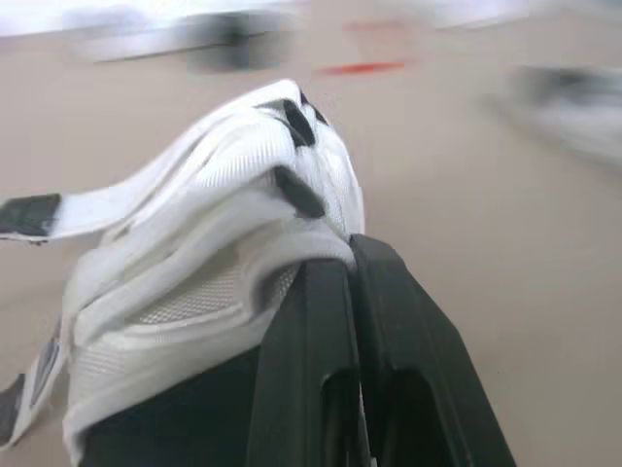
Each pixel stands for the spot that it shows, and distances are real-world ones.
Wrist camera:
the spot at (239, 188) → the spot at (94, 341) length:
5.9 cm
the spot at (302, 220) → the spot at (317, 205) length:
0.5 cm
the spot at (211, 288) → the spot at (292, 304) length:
3.4 cm
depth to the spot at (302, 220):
8.9 cm
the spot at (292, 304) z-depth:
6.9 cm
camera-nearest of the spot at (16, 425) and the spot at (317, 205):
the spot at (317, 205)
